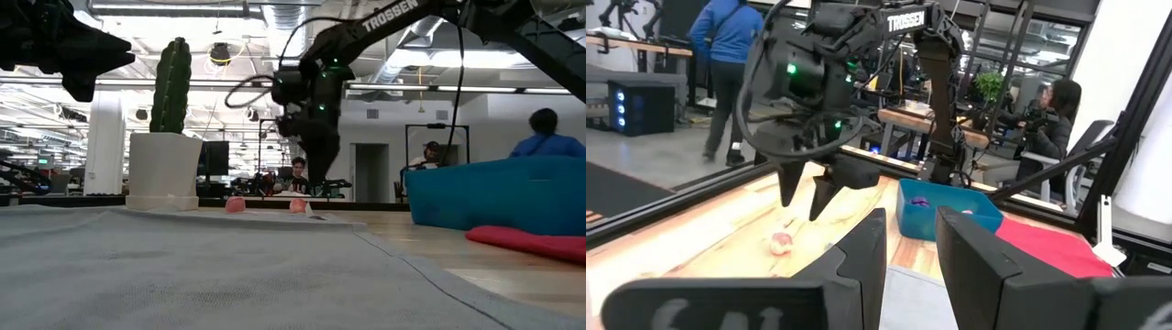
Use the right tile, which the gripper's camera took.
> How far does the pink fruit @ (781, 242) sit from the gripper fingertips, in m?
0.352 m
